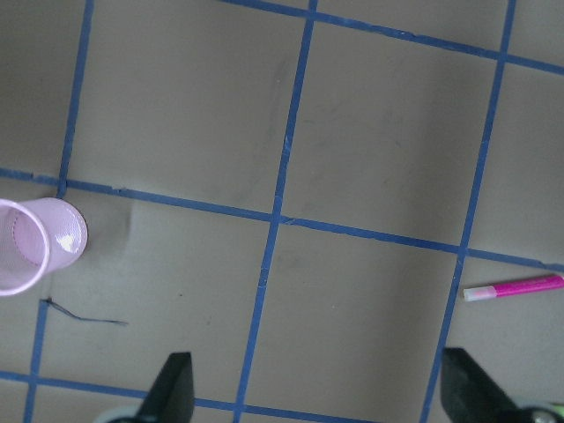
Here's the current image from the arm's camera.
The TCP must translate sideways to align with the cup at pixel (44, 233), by 232mm left.
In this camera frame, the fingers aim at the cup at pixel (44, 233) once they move up.
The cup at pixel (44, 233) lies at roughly 376mm from the camera.
